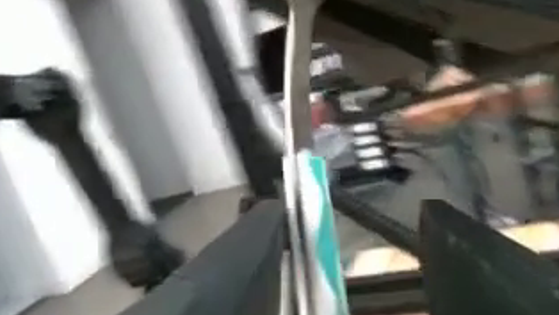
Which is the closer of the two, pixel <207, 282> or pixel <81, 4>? Pixel <207, 282>
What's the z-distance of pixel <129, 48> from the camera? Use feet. 14.6 ft
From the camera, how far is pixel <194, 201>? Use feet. 14.6 ft
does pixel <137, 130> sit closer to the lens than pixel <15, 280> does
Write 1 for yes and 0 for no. 0
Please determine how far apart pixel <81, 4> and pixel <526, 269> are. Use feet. 15.7 ft
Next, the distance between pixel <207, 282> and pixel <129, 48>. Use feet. 15.1 ft
